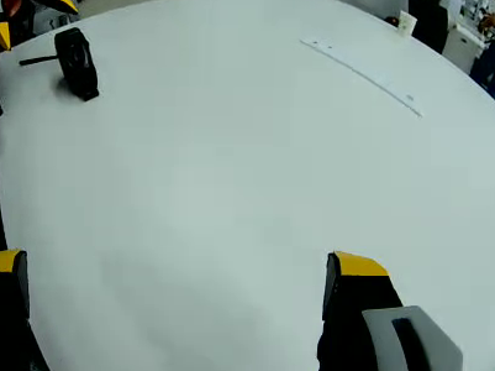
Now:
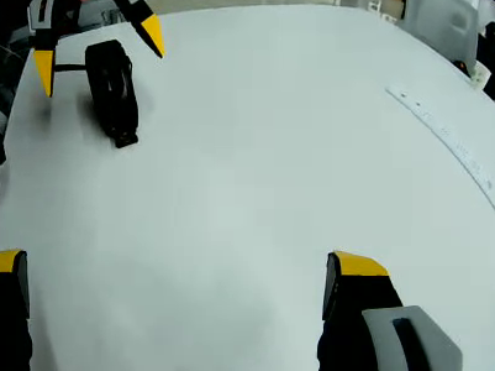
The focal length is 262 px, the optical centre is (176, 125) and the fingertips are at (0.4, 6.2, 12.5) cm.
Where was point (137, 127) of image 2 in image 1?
[97, 85]
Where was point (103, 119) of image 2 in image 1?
[71, 83]
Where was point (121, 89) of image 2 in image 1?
[83, 59]
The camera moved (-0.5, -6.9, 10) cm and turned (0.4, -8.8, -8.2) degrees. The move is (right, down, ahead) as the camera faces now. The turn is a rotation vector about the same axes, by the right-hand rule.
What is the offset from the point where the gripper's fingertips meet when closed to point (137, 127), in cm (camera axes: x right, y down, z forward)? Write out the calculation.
Match in image 1: (97, 85)
Lens distortion: small
With the camera's turn undone = (97, 85) rotated by (-0.4, 8.8, 8.2) degrees = (145, 80)
Parallax in y = 80 − 127 = -47 px
Pixels from centre = 80 − 125 = -45 px
Depth = (focal length × move down − pixels from centre × move ahead) / parallax = (262 × (-6.9) − (-45) × 10) / (-47) = (-1807.8 − (-450)) / (-47) = -1357.8 / (-47) = 28.9 cm
Right of the camera = (x − centre x) × depth / focal length = (137 − 176) × 28.9 / 262 = -4.3 cm
Down from the camera = (y − centre y) × depth / focal length = (127 − 125) × 28.9 / 262 = 0.2 cm
Offset = (right, down, depth) − fingertips = (-4.3, 0.2, 28.9) − (0.4, 6.2, 12.5) = (-4.7, -6.0, 16.4) cm
Would the fingertips close on that exact spot? no
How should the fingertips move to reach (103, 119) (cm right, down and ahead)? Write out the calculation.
Match in image 1: (71, 83)
Lens distortion: too large to triangulate
Estimated depth ≈ 28.1 cm
Right of the camera ≈ -8.1 cm
Down from the camera ≈ -0.7 cm
Offset = (right, down, depth) − fingertips = (-8.1, -0.7, 28.1) − (0.4, 6.2, 12.5) = (-8.5, -6.9, 15.6) cm
Would the fingertips close on that exact spot? no
